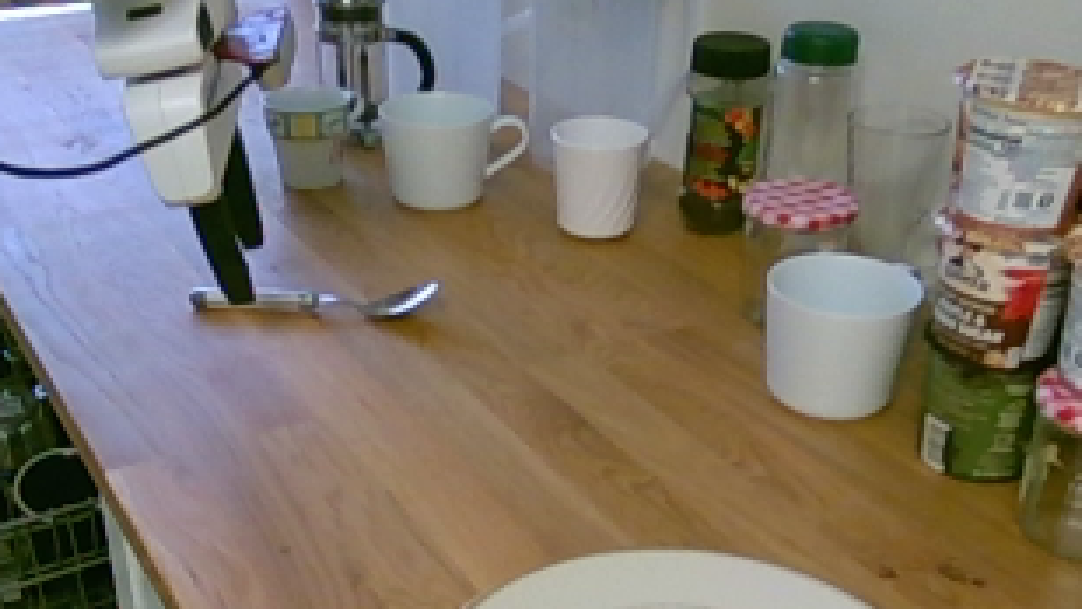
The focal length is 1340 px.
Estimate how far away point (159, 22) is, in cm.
79.6
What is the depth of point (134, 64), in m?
0.79
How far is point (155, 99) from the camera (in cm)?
79.7
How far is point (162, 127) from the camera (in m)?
0.80
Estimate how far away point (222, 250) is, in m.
0.90
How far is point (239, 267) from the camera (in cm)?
90.8
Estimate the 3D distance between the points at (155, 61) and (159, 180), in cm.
7.0
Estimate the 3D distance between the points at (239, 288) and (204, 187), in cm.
11.1
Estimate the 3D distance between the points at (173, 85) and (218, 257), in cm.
13.3
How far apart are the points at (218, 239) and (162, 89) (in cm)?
11.9
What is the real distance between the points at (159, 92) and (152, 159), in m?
0.04
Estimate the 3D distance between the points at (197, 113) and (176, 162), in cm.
3.3
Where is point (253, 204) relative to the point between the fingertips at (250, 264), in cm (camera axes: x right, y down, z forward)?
0.0, -4.6, 1.5
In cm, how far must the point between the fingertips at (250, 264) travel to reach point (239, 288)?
5.0
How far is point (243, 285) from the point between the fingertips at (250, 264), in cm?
5.0
